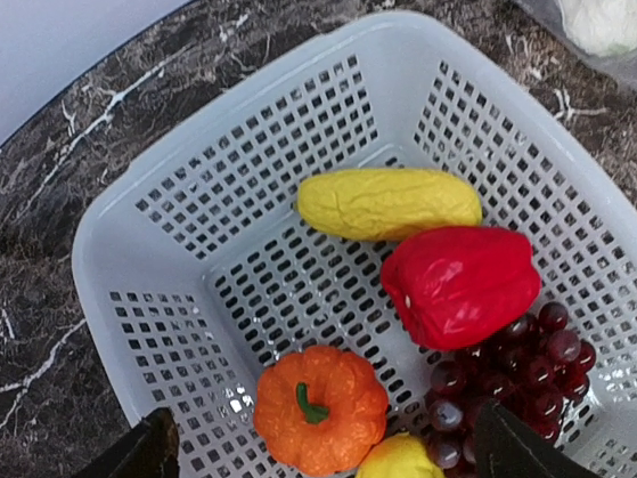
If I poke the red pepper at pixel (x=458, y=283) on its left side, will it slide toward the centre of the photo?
no
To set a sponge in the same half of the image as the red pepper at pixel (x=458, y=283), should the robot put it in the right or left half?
right
